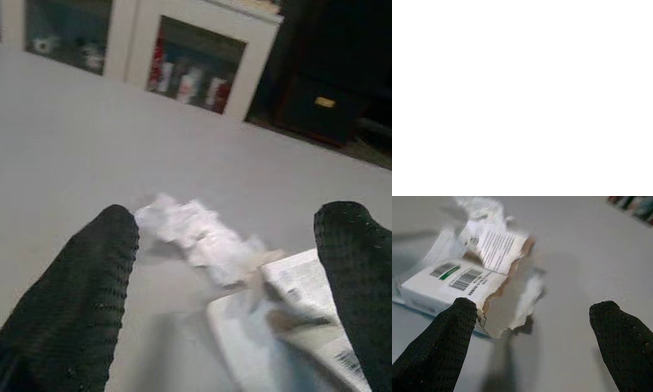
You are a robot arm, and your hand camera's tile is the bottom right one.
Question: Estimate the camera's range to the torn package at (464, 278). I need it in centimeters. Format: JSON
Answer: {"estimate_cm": 15.6}

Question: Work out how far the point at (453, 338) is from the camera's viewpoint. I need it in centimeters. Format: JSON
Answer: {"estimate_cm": 7.3}

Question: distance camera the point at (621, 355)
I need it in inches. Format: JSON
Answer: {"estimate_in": 2.8}

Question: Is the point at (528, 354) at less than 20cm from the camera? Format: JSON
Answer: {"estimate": true}

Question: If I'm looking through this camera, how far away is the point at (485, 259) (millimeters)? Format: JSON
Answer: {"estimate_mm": 186}

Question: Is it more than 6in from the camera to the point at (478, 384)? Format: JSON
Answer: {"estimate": false}

